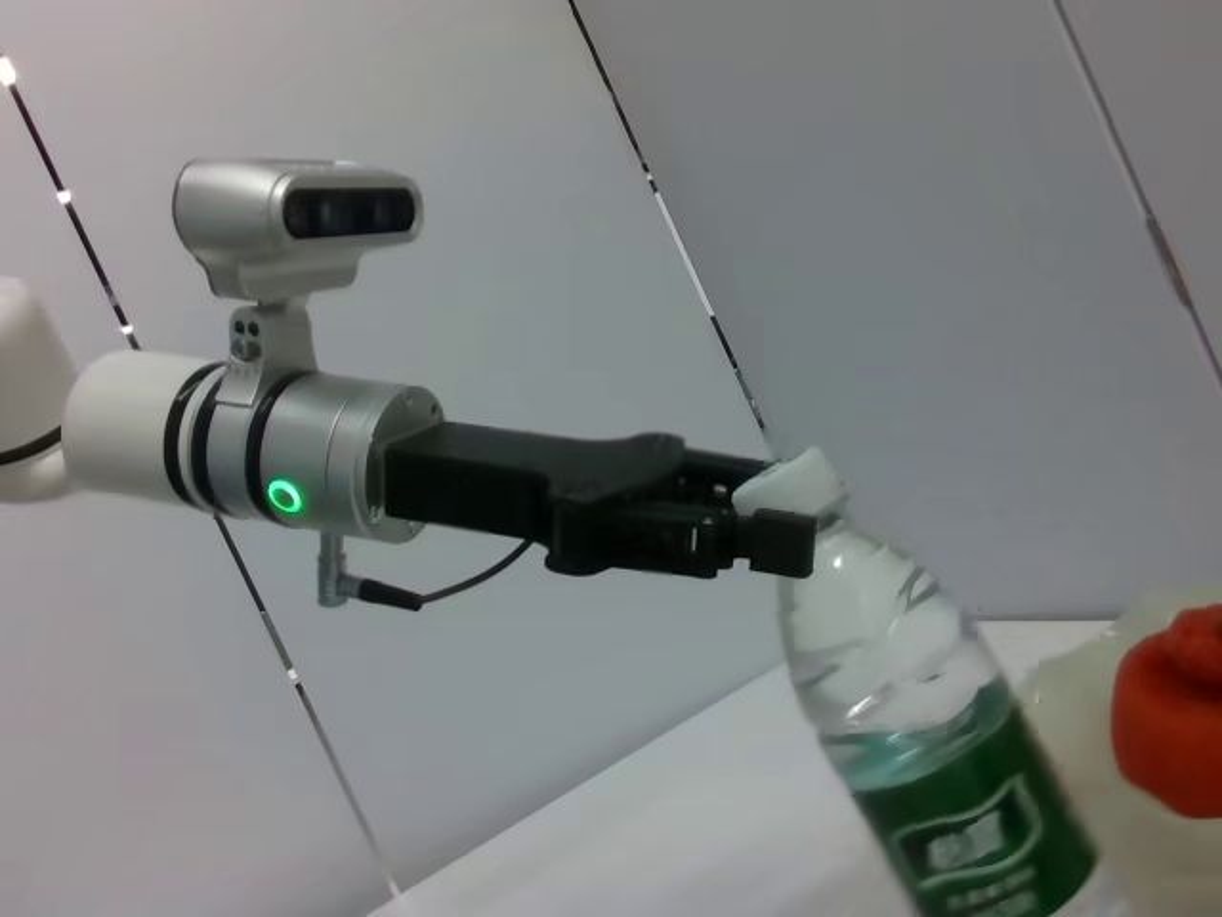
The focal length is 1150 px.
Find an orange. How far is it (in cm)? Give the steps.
Pixel: (1171, 698)
Edge pixels: (1166, 629), (1166, 805)
Size in the image = 805 - 629 = 176 px
Real size ≈ 6.7 cm
Distance = focal length × real size / size in the image = 1150 × 6.7 / 176 = 43.8 cm
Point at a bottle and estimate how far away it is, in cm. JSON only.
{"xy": [917, 726], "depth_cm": 34.0}
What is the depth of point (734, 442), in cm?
93.0
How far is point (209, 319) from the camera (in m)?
0.793
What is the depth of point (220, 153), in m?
0.802
